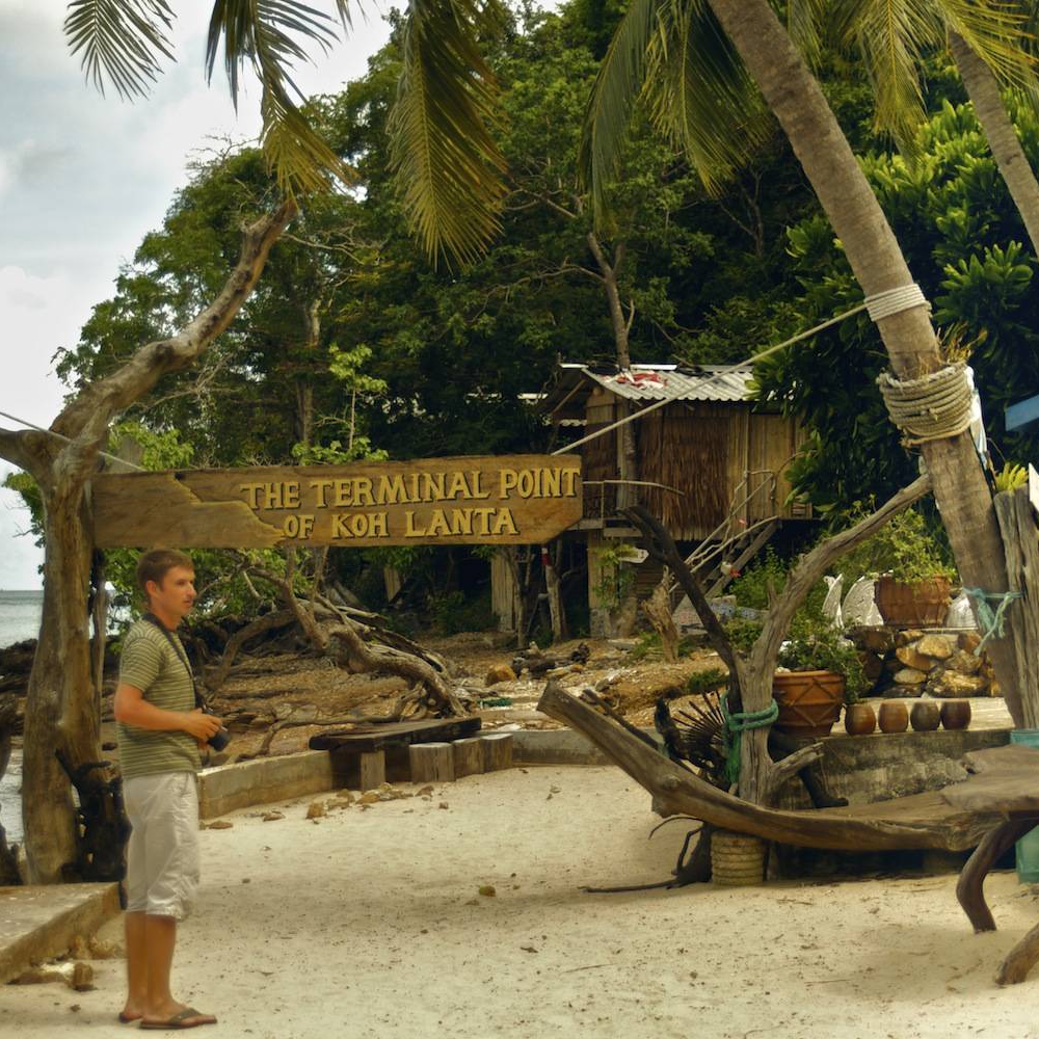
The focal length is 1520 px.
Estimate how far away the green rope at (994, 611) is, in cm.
815.6
